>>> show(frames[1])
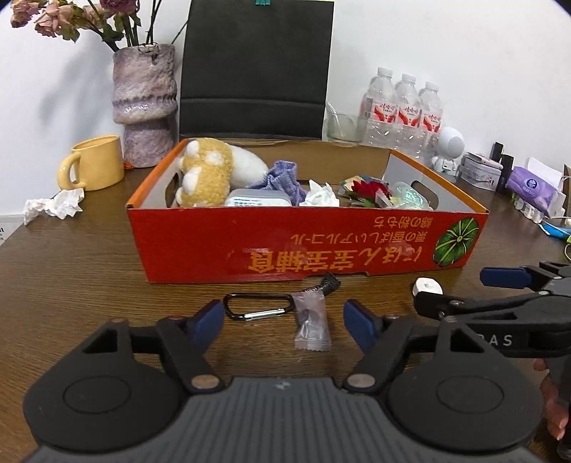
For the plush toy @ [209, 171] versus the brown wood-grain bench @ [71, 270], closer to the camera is the brown wood-grain bench.
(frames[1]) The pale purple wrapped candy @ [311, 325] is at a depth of 17.2cm.
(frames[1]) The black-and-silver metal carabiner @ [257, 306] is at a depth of 19.6cm.
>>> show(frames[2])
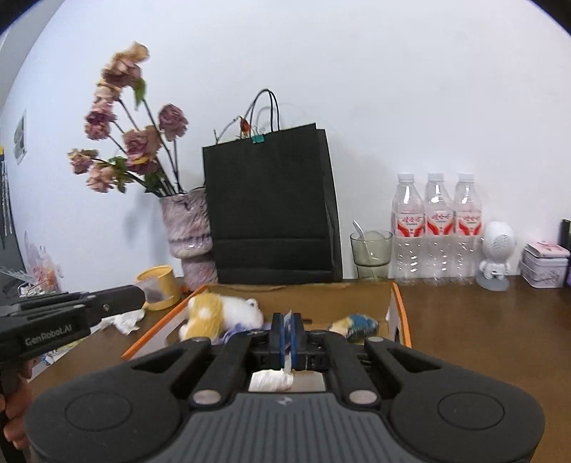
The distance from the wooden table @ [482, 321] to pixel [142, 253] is 95.8cm.
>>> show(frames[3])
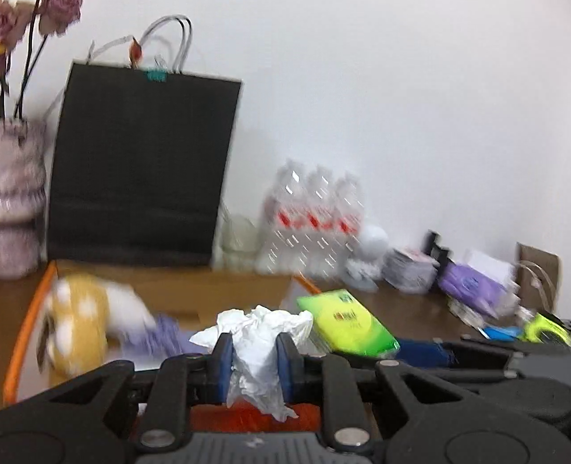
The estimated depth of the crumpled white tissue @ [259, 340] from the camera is 13.6cm.
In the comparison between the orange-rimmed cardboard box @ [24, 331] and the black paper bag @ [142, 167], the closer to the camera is the orange-rimmed cardboard box.
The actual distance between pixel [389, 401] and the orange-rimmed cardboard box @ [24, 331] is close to 26.9cm.
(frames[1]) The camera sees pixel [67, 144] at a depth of 49.4cm.
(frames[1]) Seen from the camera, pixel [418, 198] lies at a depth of 23.0cm.
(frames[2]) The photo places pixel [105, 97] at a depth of 37.9cm.
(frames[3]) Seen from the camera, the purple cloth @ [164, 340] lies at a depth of 26.7cm.
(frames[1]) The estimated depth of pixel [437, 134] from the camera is 51.7cm.
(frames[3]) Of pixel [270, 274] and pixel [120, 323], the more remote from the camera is pixel [270, 274].
